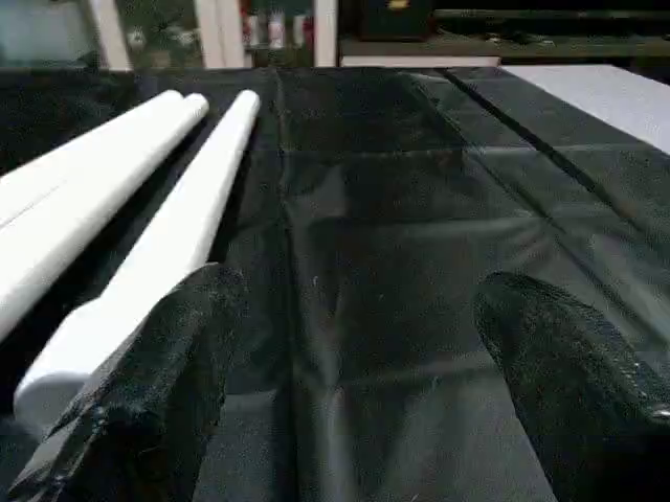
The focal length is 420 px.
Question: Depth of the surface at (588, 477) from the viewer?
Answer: approx. 6.4 cm

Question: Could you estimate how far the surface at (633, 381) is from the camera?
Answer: approx. 5.9 cm

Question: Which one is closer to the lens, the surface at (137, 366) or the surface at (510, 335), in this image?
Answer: the surface at (137, 366)

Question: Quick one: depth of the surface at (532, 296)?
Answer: approx. 8.2 cm

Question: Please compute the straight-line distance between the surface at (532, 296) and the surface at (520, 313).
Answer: approx. 0.4 cm

